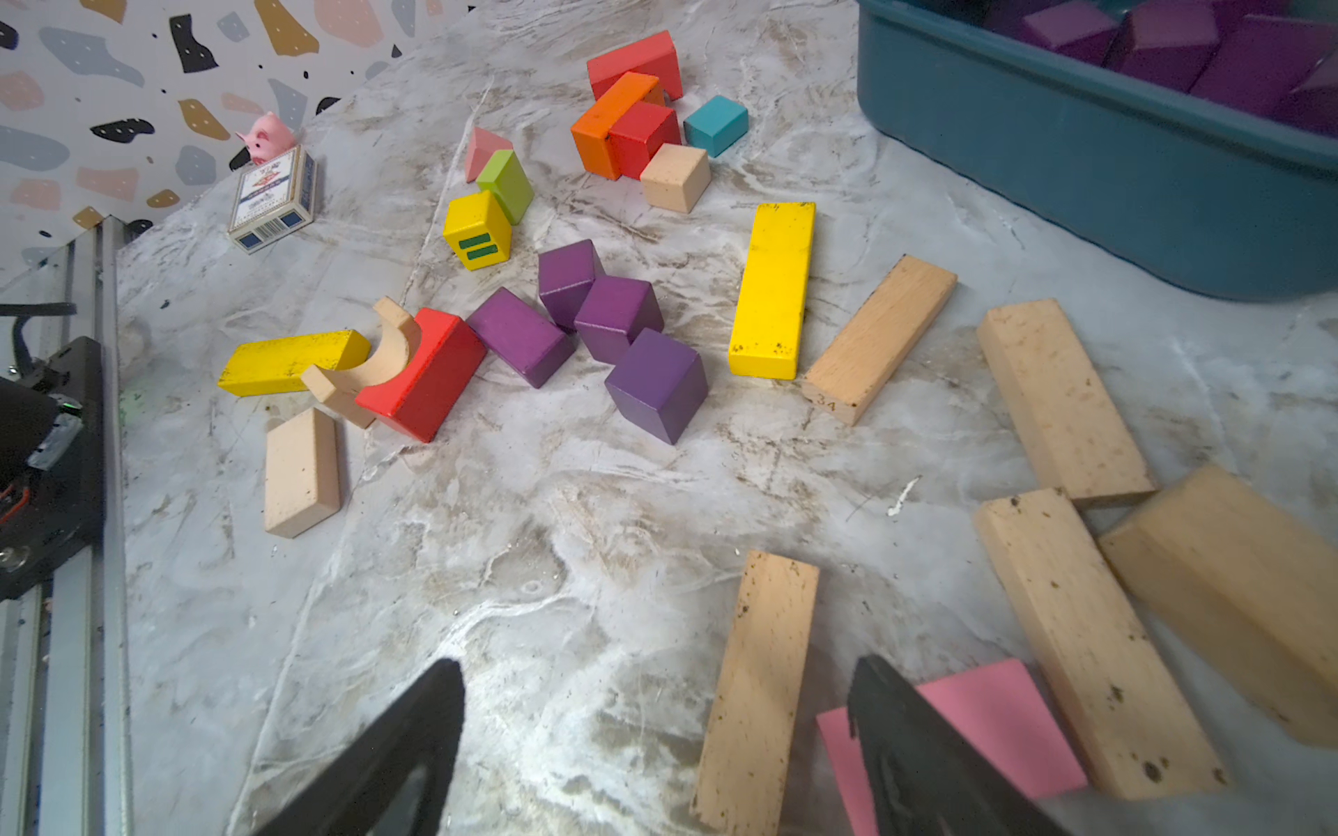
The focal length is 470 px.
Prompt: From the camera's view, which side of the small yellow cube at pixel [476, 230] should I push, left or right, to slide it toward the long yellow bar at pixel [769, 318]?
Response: Left.

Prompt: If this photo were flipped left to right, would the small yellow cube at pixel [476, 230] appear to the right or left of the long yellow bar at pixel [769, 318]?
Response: Right.

